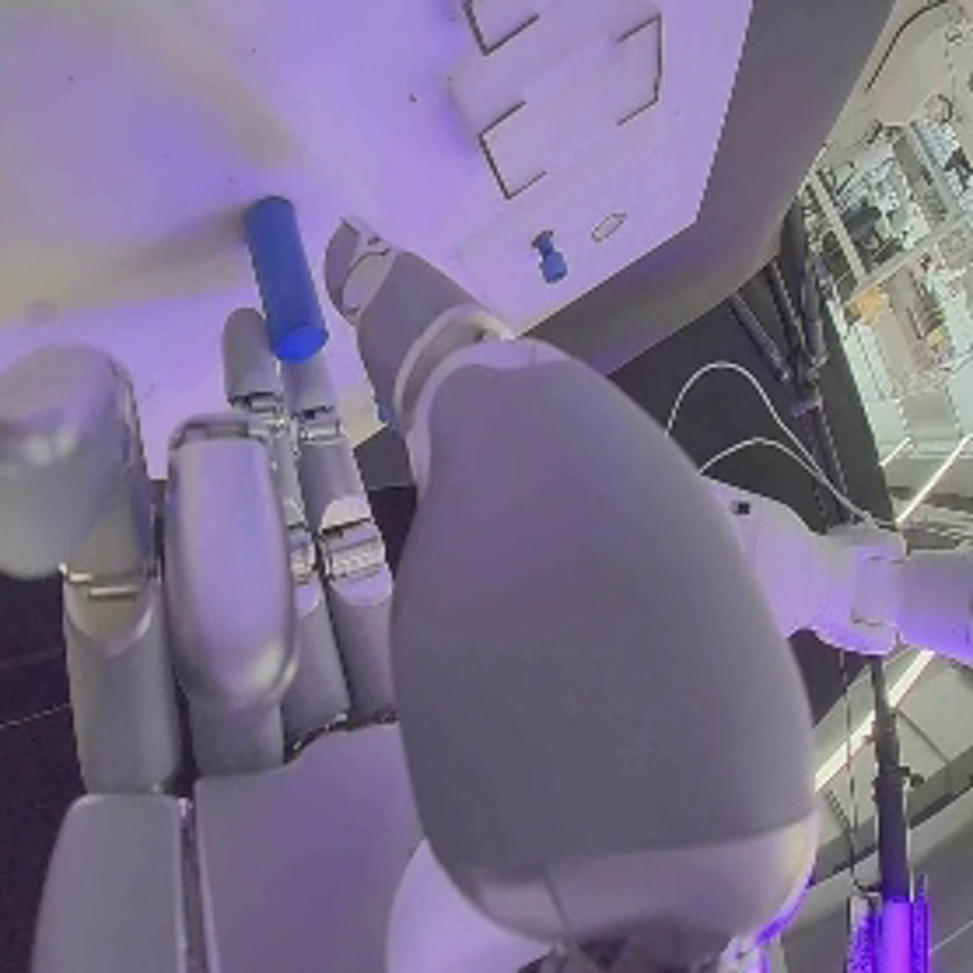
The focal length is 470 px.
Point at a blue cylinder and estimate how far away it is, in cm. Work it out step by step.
Position in the image: (271, 229)
Edge pixels: (262, 202), (304, 358)
Apparent span = √((304 - 262)² + (358 - 202)²) = 162 px
Real span ≈ 4.2 cm
Depth = focal length × real span / apparent span = 470 × 4.2 / 162 = 12.2 cm
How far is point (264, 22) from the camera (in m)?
0.09
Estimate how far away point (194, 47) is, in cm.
8.8
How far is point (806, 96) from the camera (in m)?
0.22
